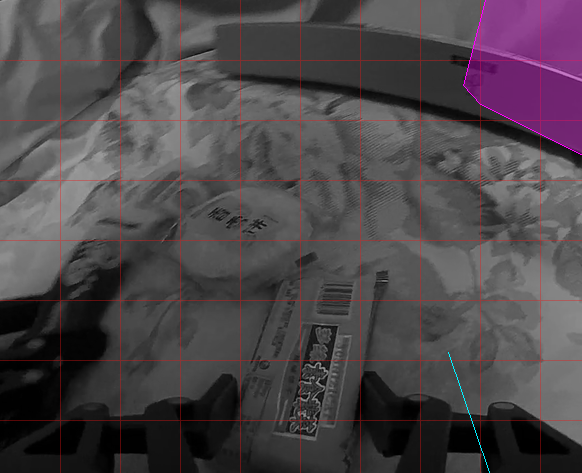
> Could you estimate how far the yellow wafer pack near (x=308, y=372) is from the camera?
Approximately 13.4 cm
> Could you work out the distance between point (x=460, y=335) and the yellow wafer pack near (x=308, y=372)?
Approximately 8.1 cm
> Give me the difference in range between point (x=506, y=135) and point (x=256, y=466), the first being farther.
Approximately 7.2 cm
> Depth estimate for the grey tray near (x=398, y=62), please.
Approximately 19.4 cm
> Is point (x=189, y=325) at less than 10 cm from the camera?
Nope
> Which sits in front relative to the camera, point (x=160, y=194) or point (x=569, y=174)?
Point (x=569, y=174)
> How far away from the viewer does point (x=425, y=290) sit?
Approximately 19.0 cm
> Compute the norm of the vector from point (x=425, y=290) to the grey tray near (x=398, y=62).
Approximately 12.3 cm
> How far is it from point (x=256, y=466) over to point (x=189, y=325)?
Approximately 9.3 cm
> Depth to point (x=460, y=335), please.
Approximately 16.8 cm
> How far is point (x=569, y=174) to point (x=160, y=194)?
Approximately 24.0 cm
